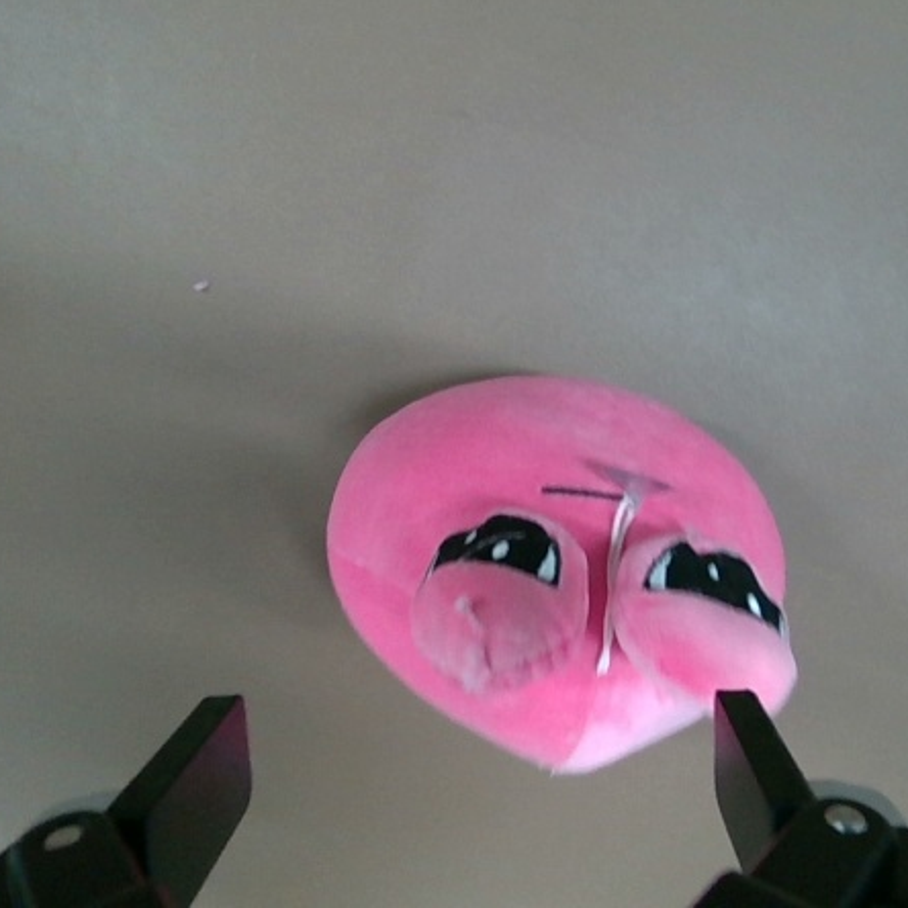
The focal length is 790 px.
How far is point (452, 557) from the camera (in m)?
0.22
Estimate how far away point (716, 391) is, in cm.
38.1
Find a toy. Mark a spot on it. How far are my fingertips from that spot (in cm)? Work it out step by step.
Where the fingertips would meet: pixel (482, 708), depth ~ 16.4 cm
Toy: pixel (551, 520), depth ~ 24.9 cm
Ahead = object depth - fingertip depth = 24.9 - 16.4 = 8.5 cm
Right of the fingertips ~ 1.6 cm
Down from the fingertips ~ -2.8 cm
Total distance = sqrt(ahead**2 + right**2 + down**2) = sqrt(8.5**2 + 1.6**2 + (-2.8)**2) = 9.1 cm
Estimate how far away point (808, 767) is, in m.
0.41
